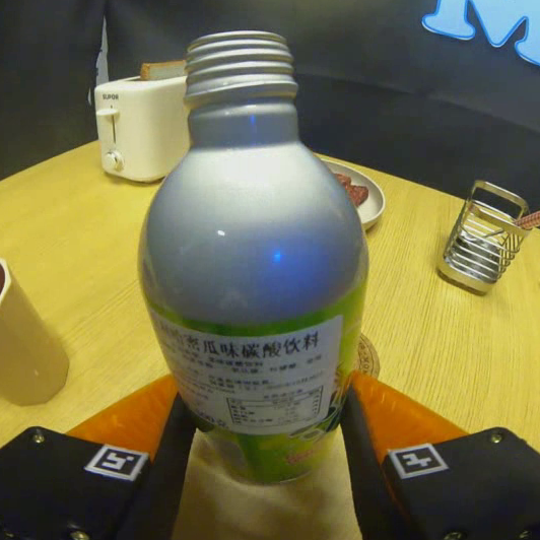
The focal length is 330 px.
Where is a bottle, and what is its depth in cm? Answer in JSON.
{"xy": [254, 271], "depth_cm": 6.8}
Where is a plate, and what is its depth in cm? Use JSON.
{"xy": [376, 201], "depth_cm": 40.1}
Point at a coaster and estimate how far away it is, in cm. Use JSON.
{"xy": [367, 355], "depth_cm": 20.4}
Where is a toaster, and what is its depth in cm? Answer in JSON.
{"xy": [140, 127], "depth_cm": 41.1}
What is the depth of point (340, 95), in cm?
59.3
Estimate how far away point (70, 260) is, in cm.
32.1
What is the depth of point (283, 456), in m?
0.103
